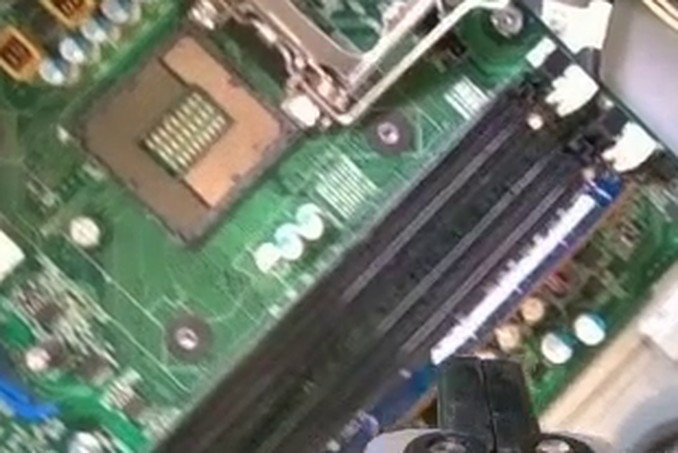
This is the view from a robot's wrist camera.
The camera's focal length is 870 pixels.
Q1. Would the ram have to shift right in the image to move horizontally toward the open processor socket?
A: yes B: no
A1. B

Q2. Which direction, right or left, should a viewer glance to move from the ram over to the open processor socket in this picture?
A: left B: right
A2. A

